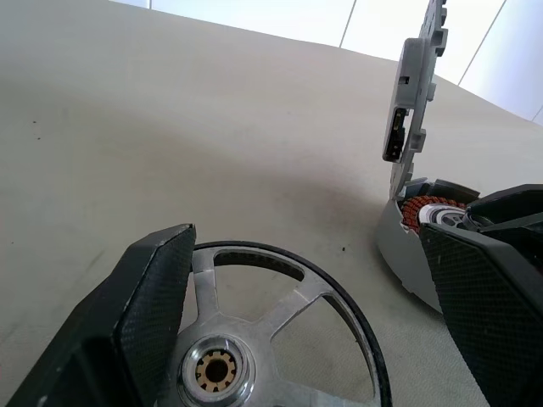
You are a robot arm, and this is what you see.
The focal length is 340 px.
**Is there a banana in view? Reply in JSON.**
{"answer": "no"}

**Camera-to-grey spoked rotor at <255, 340> range in centimetres? Digits only.**
8.6

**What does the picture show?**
A gripper's two black fingers are seen above a pale surface, with a spoked metal wheel between them and a grey housing with a raised lid and reddish coils inside at the right.

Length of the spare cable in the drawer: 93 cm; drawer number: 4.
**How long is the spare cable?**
The spare cable is 93 cm long.

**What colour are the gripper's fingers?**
The gripper's fingers are black.

**I want to know how far point <515, 69> is from the camera. (Unit: centimetres) Digits only.**
84.8

